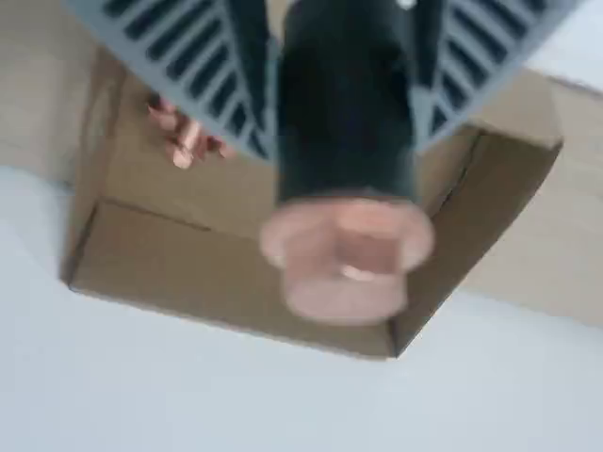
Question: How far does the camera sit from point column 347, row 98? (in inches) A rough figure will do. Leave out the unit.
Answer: 4

